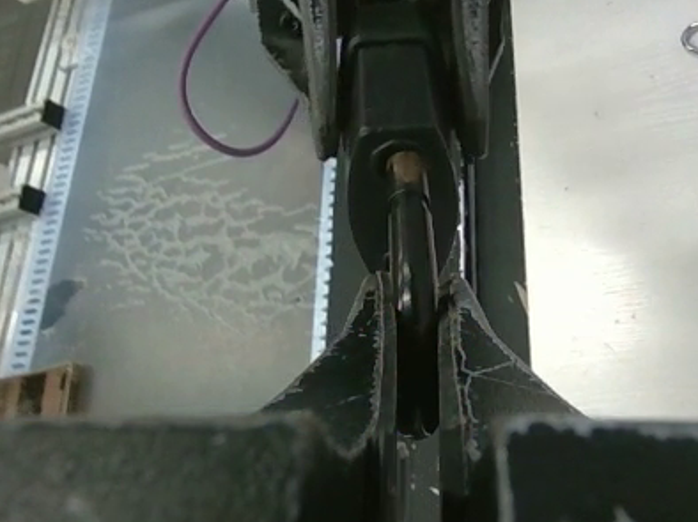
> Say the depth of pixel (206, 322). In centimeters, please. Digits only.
60.7
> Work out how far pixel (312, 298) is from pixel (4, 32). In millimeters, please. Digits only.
2761
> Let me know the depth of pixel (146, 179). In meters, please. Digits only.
0.712
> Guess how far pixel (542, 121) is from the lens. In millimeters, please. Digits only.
489
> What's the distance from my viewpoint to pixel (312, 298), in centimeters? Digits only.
55.3
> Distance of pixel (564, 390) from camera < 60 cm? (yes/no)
Yes
